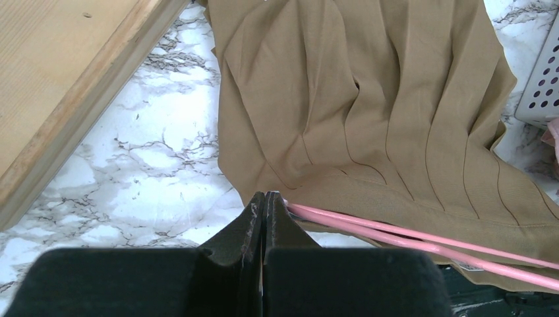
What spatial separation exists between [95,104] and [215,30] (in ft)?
0.482

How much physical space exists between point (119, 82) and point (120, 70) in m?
0.018

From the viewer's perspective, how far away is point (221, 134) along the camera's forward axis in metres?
0.307

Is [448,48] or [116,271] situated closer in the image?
[116,271]

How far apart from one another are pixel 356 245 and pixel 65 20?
0.425 metres

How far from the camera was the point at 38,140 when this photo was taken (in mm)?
269

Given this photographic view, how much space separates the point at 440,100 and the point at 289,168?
17.9cm

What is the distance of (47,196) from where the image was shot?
32.4cm

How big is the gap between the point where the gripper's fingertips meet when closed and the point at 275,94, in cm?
15.5

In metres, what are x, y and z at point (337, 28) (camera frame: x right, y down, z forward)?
(0.051, -0.122, 0.261)

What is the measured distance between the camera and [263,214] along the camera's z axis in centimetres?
10.9

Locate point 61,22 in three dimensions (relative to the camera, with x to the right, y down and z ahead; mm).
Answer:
(-236, -149, 302)

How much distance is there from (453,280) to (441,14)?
0.344m

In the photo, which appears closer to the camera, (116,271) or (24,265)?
(116,271)

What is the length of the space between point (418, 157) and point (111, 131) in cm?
34.6

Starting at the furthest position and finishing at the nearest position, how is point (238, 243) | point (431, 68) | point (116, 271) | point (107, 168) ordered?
point (107, 168), point (431, 68), point (238, 243), point (116, 271)

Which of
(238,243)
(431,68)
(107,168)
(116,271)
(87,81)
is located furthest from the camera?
(107,168)

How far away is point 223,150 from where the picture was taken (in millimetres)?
311

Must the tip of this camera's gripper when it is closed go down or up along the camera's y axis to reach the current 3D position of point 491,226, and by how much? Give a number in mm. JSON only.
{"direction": "down", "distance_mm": 48}

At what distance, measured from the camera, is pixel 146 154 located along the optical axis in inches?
13.06

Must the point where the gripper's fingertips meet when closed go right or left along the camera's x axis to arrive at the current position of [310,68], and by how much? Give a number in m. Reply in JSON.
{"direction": "right", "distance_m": 0.034}

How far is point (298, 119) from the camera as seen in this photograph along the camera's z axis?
29.3 cm

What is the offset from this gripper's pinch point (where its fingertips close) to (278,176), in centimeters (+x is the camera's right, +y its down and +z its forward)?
(0.3, -0.4, 15.3)

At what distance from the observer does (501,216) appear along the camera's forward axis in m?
0.300

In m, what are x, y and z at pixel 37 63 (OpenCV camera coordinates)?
(-0.263, -0.106, 0.303)

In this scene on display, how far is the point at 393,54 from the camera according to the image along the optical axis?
298 millimetres

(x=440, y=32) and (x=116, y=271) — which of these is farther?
(x=440, y=32)
